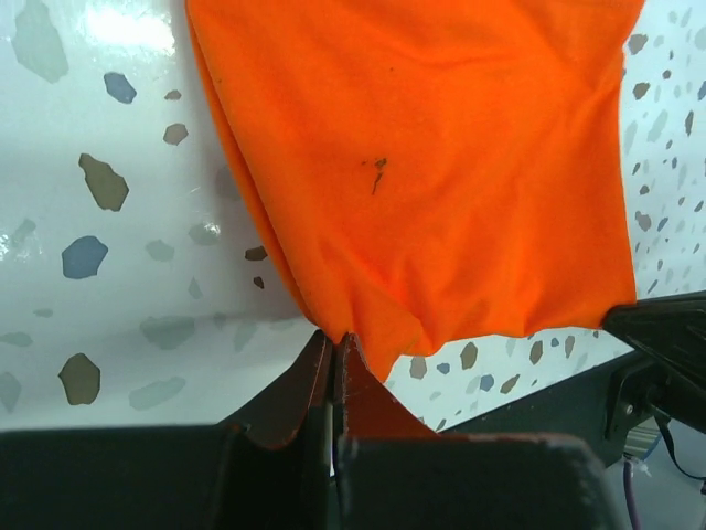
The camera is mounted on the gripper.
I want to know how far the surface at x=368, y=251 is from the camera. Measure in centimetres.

About 18.6 cm.

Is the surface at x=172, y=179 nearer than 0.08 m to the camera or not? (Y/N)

N

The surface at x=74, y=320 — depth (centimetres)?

Looks like 14.6 cm.

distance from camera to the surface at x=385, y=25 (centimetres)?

16.9 cm, roughly.

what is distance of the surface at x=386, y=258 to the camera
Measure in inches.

Close to 7.5 in.

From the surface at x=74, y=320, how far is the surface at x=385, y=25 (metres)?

Estimated: 0.159 m.

